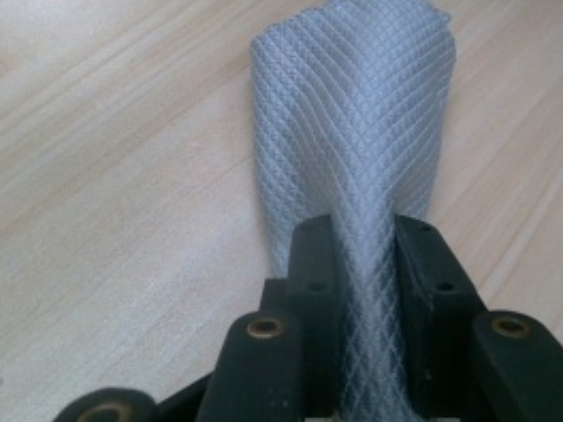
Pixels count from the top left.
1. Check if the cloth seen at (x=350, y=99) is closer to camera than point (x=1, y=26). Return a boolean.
true
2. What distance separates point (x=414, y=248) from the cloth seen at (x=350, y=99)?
3.7 cm
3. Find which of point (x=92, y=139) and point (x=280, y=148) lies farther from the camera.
point (x=92, y=139)
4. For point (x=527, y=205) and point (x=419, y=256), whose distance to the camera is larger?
point (x=527, y=205)
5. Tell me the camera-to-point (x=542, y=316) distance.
13.1 cm
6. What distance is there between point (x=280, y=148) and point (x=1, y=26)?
11.2 cm
